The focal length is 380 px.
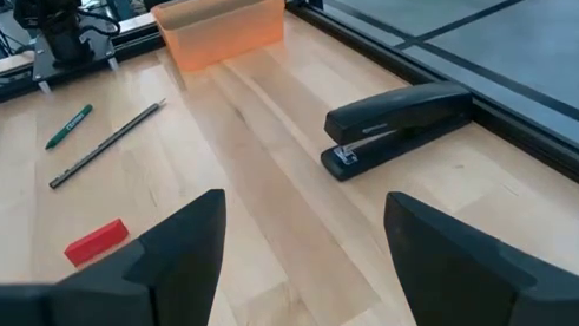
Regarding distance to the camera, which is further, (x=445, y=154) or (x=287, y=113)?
(x=287, y=113)

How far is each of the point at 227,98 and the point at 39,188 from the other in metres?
0.23

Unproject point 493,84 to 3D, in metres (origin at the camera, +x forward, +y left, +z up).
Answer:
(1.880, -0.989, 0.382)

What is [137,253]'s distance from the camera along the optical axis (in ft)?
0.23

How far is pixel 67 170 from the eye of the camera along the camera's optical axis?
406 millimetres

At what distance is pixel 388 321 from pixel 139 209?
23.7 centimetres

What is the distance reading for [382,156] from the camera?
0.36 m

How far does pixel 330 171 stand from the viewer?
1.177ft

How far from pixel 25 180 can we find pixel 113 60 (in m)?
0.25

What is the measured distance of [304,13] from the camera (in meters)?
0.63

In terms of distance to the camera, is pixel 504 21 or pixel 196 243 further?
pixel 504 21

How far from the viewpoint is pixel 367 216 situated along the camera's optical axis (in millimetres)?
323

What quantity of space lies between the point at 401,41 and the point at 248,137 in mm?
2136

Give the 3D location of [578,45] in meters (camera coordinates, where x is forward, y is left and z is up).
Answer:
(2.035, -1.515, 0.617)

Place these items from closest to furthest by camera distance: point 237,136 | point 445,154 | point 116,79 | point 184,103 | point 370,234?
1. point 370,234
2. point 445,154
3. point 237,136
4. point 184,103
5. point 116,79

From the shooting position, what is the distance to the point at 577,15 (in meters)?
2.26

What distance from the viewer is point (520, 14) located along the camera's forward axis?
236.1cm

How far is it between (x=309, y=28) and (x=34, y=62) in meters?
0.44

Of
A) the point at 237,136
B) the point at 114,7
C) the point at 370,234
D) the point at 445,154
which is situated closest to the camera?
the point at 370,234

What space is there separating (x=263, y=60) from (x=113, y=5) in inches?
59.66

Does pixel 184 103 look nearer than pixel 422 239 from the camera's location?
No

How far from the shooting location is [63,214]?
0.37m

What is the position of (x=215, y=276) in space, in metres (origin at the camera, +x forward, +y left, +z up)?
(0.097, 0.019, -0.029)
